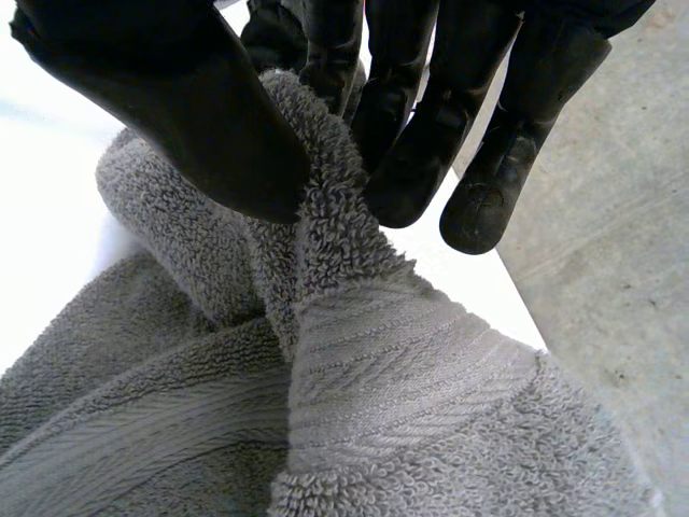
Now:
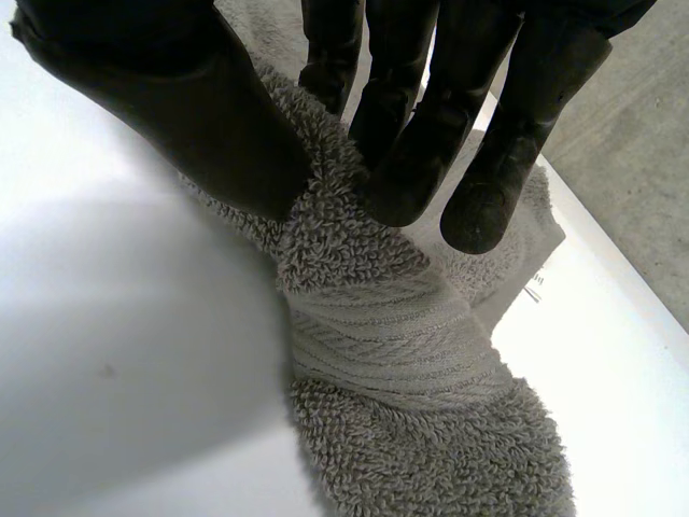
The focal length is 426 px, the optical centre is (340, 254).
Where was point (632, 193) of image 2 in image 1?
[574, 322]
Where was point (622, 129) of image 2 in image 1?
[573, 267]
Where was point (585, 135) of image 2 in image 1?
[544, 265]
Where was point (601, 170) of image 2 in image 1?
[552, 297]
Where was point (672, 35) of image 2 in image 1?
[615, 200]
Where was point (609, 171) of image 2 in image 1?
[559, 300]
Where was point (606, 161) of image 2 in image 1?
[558, 290]
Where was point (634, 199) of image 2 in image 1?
[575, 328]
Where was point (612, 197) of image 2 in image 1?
[558, 322]
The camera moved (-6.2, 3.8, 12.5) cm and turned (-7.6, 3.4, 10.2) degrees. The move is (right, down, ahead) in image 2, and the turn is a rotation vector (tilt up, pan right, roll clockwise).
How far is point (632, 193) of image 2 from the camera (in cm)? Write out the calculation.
Match in image 1: (574, 322)
Lens distortion: small
Without the rotation = (574, 322) rotated by (7.6, -3.4, -10.2) degrees = (544, 225)
Disparity in x = 544 − 632 = -88 px
Pixels from centre = 544 − 340 = 204 px
Depth = (focal length × move right − pixels from centre × move ahead) / disparity = (426 × (-6.2) − 204 × 12.5) / (-88) = (-2641.2 − 2550) / (-88) = -5191.2 / (-88) = 59.0 cm
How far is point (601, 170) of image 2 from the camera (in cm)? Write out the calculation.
Match in image 1: (552, 297)
Lens distortion: small
Without the rotation = (552, 297) rotated by (7.6, -3.4, -10.2) degrees = (521, 205)
Disparity in x = 521 − 601 = -80 px
Pixels from centre = 521 − 340 = 181 px
Depth = (focal length × move right − pixels from centre × move ahead) / disparity = (426 × (-6.2) − 181 × 12.5) / (-80) = (-2641.2 − 2262.5) / (-80) = -4903.7 / (-80) = 61.3 cm
